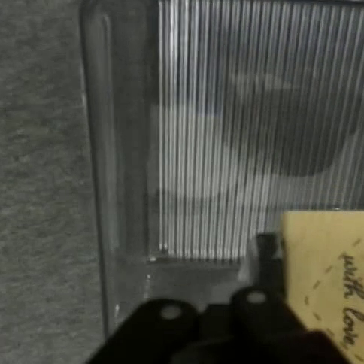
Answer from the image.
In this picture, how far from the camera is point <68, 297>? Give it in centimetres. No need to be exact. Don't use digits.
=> Twenty-four centimetres
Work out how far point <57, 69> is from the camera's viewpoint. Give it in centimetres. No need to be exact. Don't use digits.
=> Nineteen centimetres
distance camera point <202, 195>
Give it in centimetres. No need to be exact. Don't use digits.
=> Twenty-two centimetres
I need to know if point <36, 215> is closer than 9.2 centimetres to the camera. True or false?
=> False
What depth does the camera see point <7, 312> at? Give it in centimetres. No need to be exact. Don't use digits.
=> Twenty-four centimetres
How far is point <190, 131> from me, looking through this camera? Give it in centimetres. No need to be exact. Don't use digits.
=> Twenty centimetres
